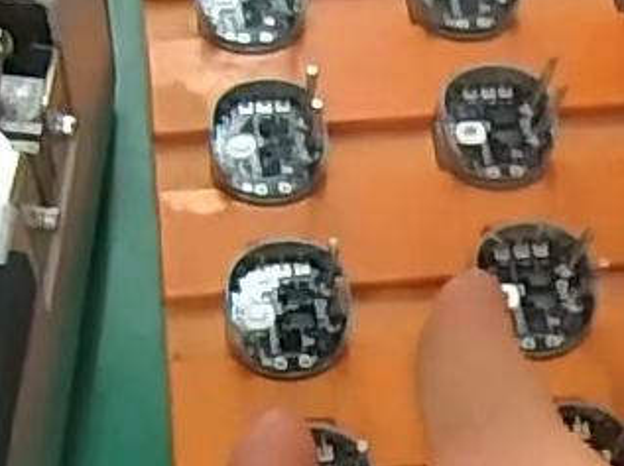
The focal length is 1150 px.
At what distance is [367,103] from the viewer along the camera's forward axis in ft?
0.859

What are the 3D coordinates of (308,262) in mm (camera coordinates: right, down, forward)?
(-1, 6, 238)

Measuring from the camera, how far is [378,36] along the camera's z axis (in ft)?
0.893

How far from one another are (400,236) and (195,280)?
4.5 cm

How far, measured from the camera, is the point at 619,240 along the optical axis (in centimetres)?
24.8

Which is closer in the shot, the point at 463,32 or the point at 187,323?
the point at 187,323

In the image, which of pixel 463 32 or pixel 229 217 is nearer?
pixel 229 217

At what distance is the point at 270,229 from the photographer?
0.244 metres

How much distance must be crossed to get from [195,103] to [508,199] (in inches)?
2.84

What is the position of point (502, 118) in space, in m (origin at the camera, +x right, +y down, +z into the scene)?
(0.042, -0.025, 0.258)

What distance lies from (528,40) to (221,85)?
72mm

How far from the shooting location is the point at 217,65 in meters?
0.263

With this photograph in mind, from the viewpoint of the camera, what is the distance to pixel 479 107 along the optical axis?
25.9cm

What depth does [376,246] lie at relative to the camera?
24.4 centimetres

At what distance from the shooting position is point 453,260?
244mm

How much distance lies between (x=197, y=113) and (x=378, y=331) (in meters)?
0.064

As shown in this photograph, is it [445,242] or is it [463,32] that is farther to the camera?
[463,32]

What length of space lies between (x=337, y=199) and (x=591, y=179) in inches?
2.22

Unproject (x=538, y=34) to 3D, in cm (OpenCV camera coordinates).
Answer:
(5.3, -4.6, 27.2)

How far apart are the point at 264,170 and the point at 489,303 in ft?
0.249

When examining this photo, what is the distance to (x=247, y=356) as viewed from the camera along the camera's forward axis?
0.751 feet
